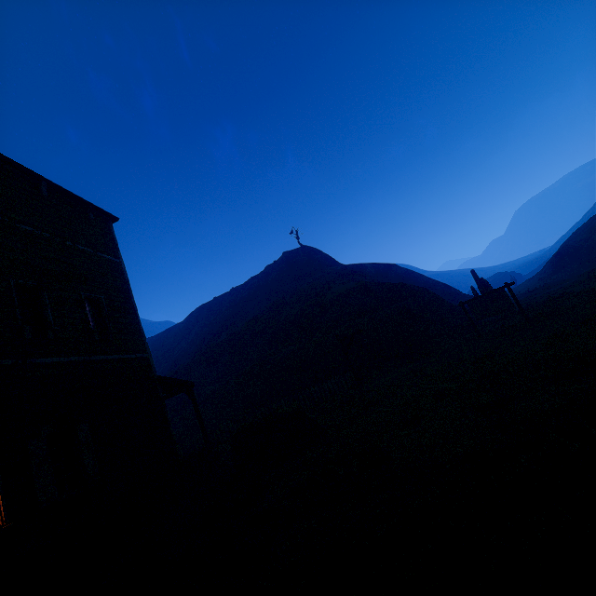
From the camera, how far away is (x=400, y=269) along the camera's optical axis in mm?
44156

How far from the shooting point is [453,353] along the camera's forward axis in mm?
15375

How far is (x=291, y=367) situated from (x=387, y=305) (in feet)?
31.0

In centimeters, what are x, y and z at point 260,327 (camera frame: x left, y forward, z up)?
(387, 3058, -301)

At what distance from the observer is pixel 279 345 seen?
86.1ft

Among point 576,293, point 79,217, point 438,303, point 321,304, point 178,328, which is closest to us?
point 79,217

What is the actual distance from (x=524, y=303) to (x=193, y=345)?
38.4m

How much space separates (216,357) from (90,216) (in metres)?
21.9

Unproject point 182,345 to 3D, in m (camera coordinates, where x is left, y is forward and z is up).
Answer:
(19.80, 51.31, -8.26)

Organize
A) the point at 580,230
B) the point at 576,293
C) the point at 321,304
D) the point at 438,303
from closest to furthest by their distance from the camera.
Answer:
the point at 576,293 < the point at 438,303 < the point at 321,304 < the point at 580,230

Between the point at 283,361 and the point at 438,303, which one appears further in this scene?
the point at 438,303

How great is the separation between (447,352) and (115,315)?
1587 centimetres

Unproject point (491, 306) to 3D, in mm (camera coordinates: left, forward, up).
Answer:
(-10416, 16062, -477)

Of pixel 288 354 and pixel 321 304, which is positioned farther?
pixel 321 304

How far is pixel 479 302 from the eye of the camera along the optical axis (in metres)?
16.6

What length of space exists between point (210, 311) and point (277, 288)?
1714cm

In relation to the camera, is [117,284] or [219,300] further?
[219,300]

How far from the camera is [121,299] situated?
36.4 feet

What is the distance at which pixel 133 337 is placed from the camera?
1082cm

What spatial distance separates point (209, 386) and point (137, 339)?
17226 mm

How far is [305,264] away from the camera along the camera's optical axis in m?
46.9

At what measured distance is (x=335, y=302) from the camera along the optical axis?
83.4 feet

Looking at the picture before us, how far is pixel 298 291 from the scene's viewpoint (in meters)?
36.1
